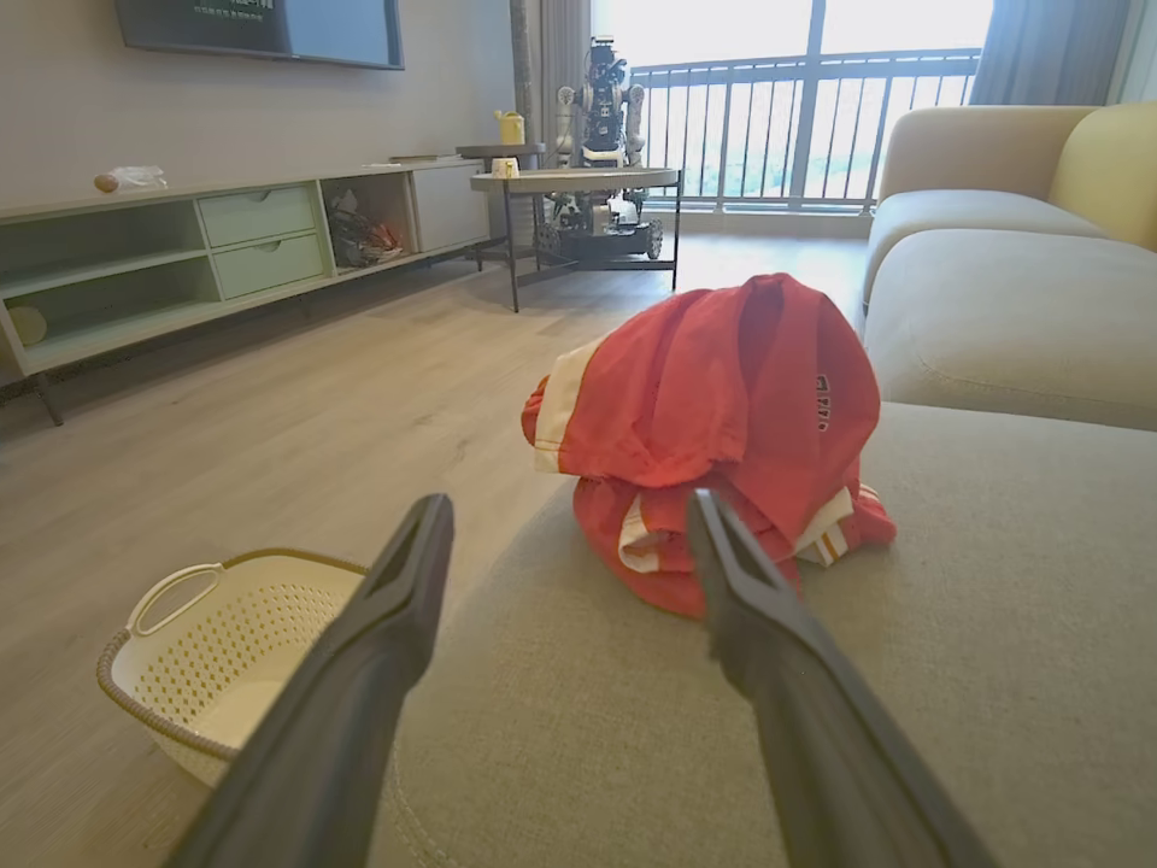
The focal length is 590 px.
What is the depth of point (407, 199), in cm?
238.4
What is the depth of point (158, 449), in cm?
136.0
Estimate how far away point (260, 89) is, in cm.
206.9
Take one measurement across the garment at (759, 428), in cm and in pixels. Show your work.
Physical size ~ 17.0 cm
Opposite edges: (574, 501), (877, 382)
Size in the image = sqrt((877 - 574)**2 + (501 - 382)**2) = 326 px
